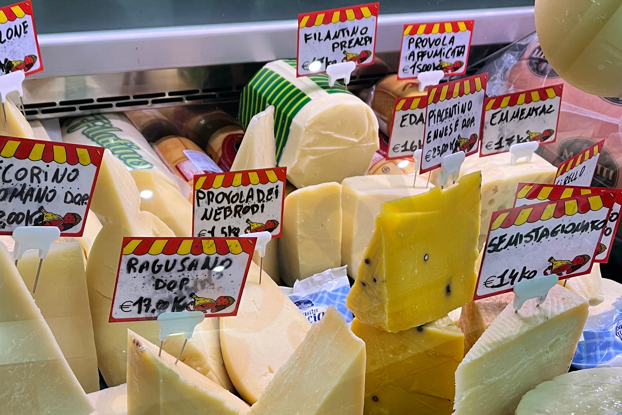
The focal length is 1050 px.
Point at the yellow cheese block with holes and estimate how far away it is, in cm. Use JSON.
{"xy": [419, 257], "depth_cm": 80.3}
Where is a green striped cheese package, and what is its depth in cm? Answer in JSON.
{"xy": [311, 124], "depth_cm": 104.4}
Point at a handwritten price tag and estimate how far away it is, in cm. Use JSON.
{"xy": [28, 185], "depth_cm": 74.6}
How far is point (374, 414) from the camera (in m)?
0.884
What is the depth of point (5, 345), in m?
0.740
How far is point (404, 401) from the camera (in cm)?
86.5
